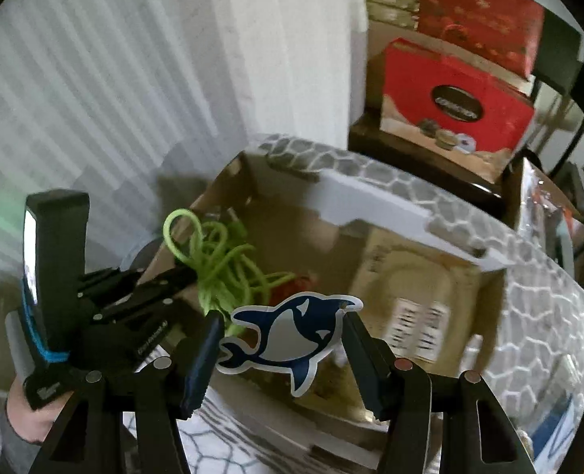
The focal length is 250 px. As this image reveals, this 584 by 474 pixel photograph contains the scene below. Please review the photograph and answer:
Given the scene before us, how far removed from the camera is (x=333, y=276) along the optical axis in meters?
0.21

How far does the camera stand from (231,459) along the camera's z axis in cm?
14.3

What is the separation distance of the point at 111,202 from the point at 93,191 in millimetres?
46

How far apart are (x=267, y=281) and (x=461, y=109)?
50.8 cm

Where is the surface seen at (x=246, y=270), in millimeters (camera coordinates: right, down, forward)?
(-35, 26, 189)

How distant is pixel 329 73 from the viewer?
354mm

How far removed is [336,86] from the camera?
38.3 cm

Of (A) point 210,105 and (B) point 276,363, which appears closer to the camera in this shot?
(B) point 276,363

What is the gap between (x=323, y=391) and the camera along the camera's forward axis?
4.90 inches

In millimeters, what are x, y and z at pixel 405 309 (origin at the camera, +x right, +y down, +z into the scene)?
(70, 44, 137)

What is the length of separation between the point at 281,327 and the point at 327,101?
1.345ft

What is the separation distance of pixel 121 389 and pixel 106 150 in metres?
0.36

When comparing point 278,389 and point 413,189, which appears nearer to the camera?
point 278,389

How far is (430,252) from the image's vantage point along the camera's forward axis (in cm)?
15.7

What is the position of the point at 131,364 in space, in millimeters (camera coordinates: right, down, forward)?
(-89, 71, 104)

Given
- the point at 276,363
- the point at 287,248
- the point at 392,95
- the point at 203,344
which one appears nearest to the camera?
the point at 203,344

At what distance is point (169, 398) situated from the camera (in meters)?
0.06

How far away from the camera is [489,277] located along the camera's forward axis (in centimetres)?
14.5

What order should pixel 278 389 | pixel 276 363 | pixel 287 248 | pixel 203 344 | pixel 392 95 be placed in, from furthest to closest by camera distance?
pixel 392 95 > pixel 287 248 > pixel 278 389 > pixel 276 363 > pixel 203 344

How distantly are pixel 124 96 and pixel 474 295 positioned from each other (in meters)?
0.43

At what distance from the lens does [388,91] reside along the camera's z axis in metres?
0.45

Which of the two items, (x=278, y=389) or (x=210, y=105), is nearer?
(x=278, y=389)

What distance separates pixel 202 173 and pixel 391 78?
0.44m
